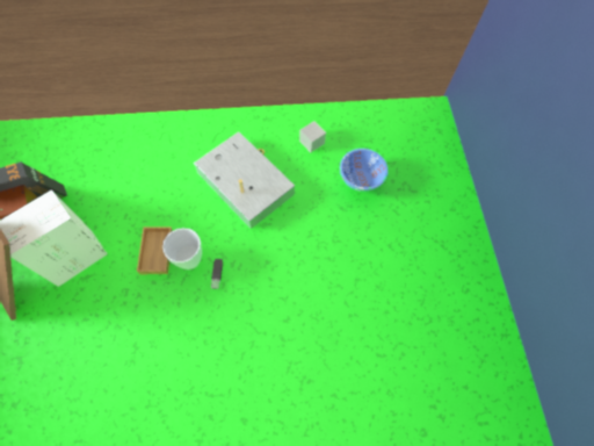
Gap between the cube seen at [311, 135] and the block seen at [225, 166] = 8.4 centimeters
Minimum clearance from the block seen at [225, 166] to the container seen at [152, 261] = 10.1 centimeters
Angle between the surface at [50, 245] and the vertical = 0 deg
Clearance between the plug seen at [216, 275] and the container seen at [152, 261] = 7.3 centimeters
